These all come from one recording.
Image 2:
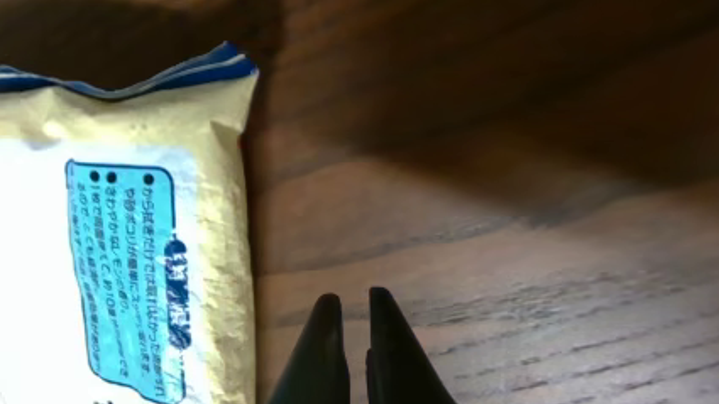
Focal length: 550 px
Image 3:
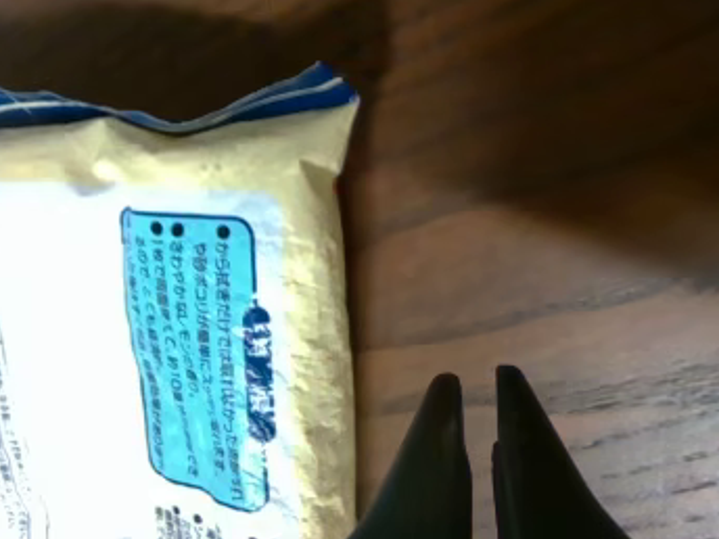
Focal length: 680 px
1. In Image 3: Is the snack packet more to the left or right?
left
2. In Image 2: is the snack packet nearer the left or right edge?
left
